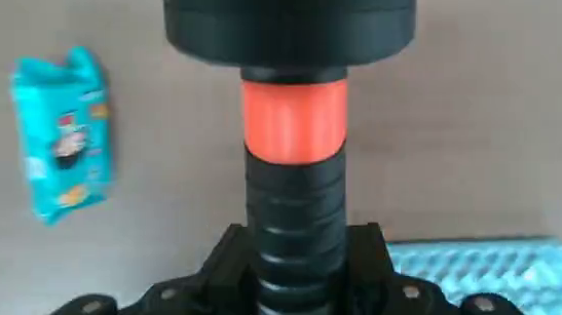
Prompt: Which of the scanner or the chips is the shorter distance from the camera?
Response: the scanner

Prompt: Length of the chips (longest side)?
Response: 11.3 cm

Prompt: The scanner at (291, 0) and the chips at (63, 132): distance?
Response: 28.1 cm

